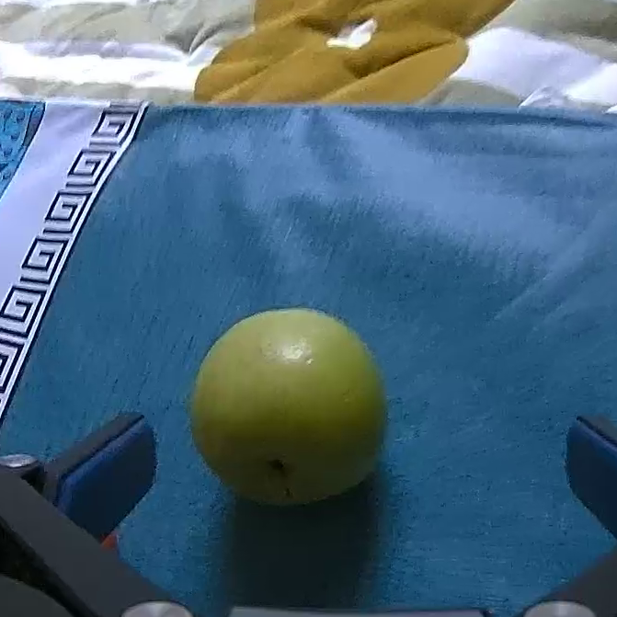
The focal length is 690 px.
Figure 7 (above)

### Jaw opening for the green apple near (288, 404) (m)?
0.052 meters

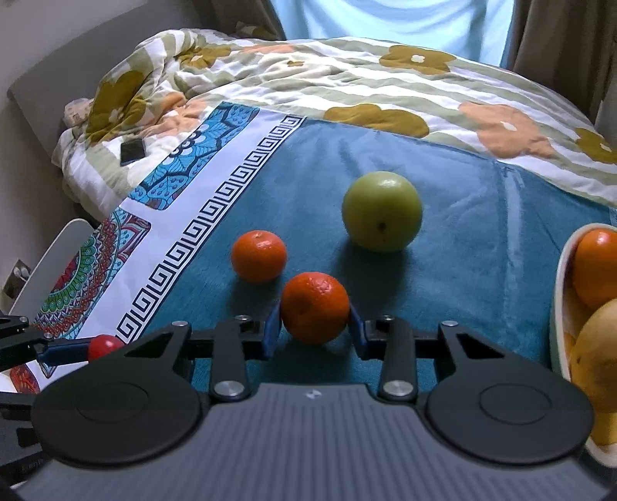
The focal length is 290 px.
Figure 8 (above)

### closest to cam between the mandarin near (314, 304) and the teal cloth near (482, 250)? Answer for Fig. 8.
the mandarin

